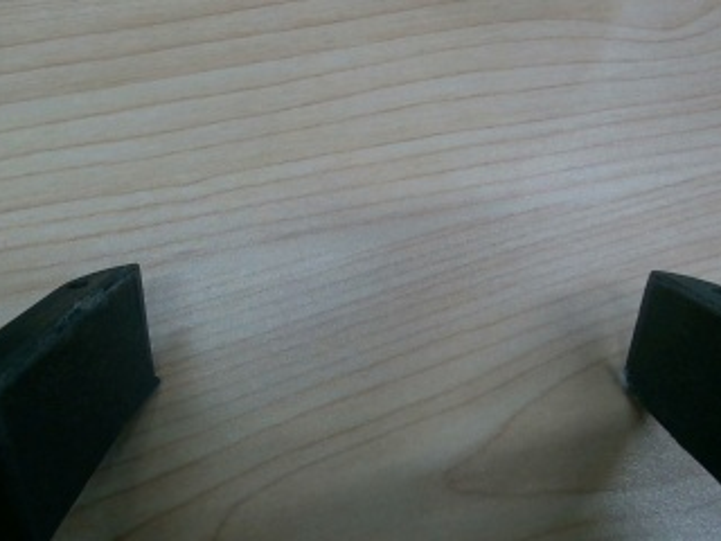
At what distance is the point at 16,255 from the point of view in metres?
0.11

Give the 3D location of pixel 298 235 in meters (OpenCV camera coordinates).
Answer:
(-0.014, -0.008, 0.112)

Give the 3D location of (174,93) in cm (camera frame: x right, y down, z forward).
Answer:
(-5.0, -4.7, 12.8)

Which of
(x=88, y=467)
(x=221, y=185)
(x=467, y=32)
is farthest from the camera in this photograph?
(x=467, y=32)

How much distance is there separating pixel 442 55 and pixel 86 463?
0.13m

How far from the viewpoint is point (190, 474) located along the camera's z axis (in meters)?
0.09

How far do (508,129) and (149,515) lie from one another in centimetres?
11.8

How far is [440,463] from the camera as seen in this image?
0.09 m

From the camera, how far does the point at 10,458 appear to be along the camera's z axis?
0.172 feet

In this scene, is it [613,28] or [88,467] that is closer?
[88,467]

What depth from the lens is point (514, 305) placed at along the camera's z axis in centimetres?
10.7

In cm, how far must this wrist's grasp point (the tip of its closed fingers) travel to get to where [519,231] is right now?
3.6

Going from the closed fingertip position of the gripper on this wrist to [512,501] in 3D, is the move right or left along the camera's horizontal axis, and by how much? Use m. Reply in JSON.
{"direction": "right", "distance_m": 0.023}

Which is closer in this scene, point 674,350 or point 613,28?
point 674,350

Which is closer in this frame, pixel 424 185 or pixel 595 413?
pixel 595 413

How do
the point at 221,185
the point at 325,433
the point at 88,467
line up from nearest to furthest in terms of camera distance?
the point at 88,467 → the point at 325,433 → the point at 221,185

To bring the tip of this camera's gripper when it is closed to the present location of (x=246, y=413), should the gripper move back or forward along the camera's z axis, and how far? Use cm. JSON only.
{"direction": "back", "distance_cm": 1.9}

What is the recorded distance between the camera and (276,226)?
113mm

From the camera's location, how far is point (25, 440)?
5.5 centimetres

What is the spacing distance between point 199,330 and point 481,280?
6.2 cm

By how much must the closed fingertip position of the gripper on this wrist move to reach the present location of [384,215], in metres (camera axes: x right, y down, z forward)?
(0.000, -0.021, 0.001)

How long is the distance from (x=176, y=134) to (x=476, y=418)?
0.321ft

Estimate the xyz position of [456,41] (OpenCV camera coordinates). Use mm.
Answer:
(27, -65, 140)

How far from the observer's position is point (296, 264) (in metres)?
0.11

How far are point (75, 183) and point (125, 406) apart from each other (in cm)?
6.6

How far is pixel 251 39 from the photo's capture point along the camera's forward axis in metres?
0.14
